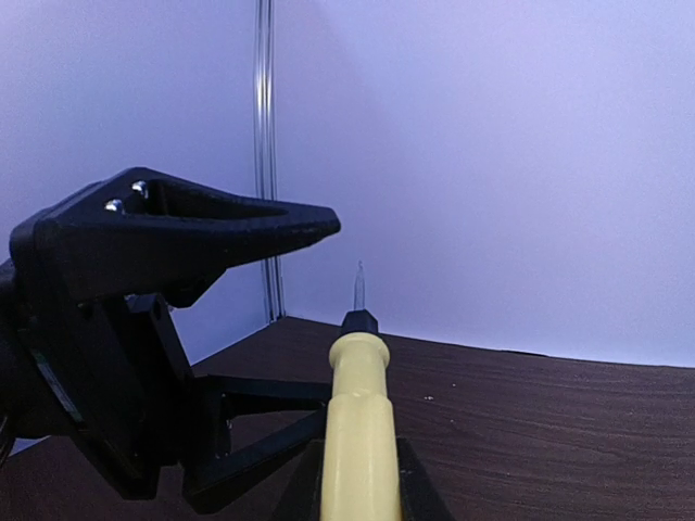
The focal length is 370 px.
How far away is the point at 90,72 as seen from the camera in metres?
0.383

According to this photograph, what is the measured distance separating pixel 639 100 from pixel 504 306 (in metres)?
0.417

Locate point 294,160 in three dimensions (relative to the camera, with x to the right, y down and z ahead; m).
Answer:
(-0.118, -0.200, 0.728)

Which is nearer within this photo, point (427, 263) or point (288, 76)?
point (427, 263)

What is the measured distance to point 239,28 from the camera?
25.00 inches

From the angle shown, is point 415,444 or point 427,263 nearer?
point 415,444

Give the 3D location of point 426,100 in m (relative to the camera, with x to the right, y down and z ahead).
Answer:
(0.126, -0.272, 0.587)

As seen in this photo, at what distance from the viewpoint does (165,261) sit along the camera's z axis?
77mm

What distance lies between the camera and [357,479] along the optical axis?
0.066 m

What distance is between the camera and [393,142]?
628mm

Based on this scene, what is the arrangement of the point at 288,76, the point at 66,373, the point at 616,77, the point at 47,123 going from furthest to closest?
the point at 288,76, the point at 616,77, the point at 47,123, the point at 66,373

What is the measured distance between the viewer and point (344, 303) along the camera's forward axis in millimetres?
729

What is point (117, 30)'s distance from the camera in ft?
1.324

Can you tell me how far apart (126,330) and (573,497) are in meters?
0.374

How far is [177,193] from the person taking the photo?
0.109 metres

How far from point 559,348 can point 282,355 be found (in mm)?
468

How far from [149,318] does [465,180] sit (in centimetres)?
55.3

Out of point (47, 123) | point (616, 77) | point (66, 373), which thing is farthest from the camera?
point (616, 77)

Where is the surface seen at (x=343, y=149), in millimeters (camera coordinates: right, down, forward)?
(-17, -206, 675)

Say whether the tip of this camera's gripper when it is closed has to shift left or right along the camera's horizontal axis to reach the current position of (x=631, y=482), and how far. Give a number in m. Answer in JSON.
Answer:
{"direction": "right", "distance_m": 0.276}

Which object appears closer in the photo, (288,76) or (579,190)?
(579,190)

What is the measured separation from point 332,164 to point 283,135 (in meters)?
0.136

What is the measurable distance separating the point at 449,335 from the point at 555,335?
19.1 cm

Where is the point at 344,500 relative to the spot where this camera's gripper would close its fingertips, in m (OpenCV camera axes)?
(-0.003, -0.007, -0.030)

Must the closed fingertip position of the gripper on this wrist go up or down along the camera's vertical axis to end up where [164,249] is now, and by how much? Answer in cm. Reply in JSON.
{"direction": "up", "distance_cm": 5.7}

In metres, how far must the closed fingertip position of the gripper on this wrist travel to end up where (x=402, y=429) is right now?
0.335

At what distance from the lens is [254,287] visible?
76.1 cm
